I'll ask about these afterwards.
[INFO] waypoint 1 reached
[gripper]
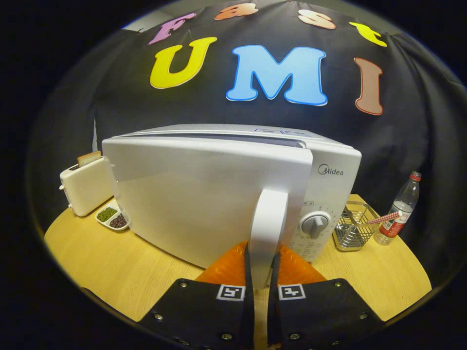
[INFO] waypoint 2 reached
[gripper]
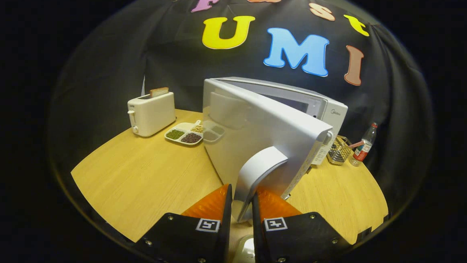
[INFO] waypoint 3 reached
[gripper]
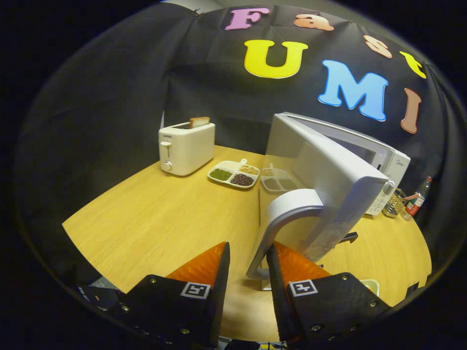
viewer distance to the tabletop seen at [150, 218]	31.0 centimetres
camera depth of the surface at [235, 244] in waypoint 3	27.6 centimetres
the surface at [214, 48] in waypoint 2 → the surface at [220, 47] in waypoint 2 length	3.6 centimetres
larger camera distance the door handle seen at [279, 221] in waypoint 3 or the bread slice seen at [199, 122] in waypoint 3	the bread slice
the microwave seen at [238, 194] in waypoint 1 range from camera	12.3 centimetres
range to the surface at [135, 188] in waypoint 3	40.4 centimetres
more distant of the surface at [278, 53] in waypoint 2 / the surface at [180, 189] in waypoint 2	the surface at [278, 53] in waypoint 2
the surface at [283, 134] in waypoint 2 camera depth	10.4 centimetres
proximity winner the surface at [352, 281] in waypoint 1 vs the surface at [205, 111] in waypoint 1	the surface at [352, 281] in waypoint 1
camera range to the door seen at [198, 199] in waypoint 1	14.1 centimetres
